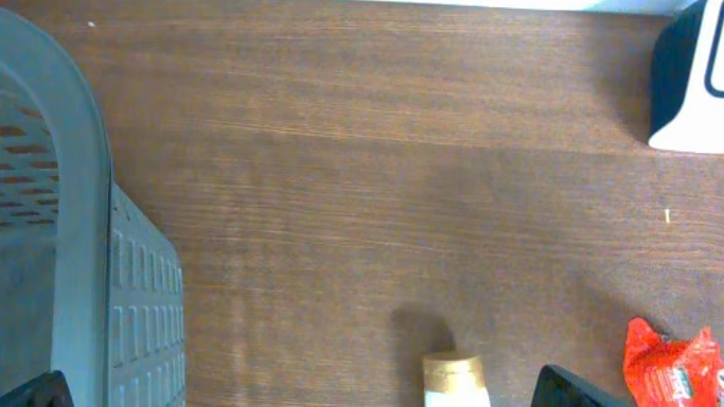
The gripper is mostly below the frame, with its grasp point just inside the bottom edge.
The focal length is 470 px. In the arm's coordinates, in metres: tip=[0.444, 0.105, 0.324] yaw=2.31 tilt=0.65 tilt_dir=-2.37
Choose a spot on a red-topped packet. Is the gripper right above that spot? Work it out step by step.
Red-topped packet: pixel (684, 387)
Where the gripper would land: (313, 338)
Gap right in the picture ≈ 0.286 m
Gap up in the picture ≈ -0.035 m
Picture right, in the arm's axes = (cos(yaw), sin(yaw)) = (cos(2.31), sin(2.31)) = (-0.674, 0.739)
Picture up, in the arm's axes = (-sin(yaw), cos(yaw)) = (-0.739, -0.674)
Move = gap right · picture right + gap up · picture up = 0.286 · (-0.674, 0.739) + (-0.035) · (-0.739, -0.674) = (-0.167, 0.235) m
Target = tip + move = (0.444, 0.105) + (-0.167, 0.235) = (0.277, 0.340) m
Length of the move = √((-0.167)² + 0.235²) = 0.288 m
Lined up (within 0.02 m)? 0.288 ≥ 0.02, so no
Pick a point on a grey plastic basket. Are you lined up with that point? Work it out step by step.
Grey plastic basket: pixel (13, 273)
Where the gripper would land: (313, 338)
Gap right in the picture ≈ -0.279 m
Gap up in the picture ≈ 0.055 m
Picture right, in the arm's axes = (cos(yaw), sin(yaw)) = (cos(2.31), sin(2.31)) = (-0.674, 0.739)
Picture up, in the arm's axes = (-sin(yaw), cos(yaw)) = (-0.739, -0.674)
Move = gap right · picture right + gap up · picture up = -0.279 · (-0.674, 0.739) + 0.055 · (-0.739, -0.674) = (0.147, -0.243) m
Target = tip + move = (0.444, 0.105) + (0.147, -0.243) = (0.591, -0.138) m
Length of the move = √(0.147² + (-0.243)²) = 0.284 m
Lined up (within 0.02 m)? 0.284 ≥ 0.02, so no
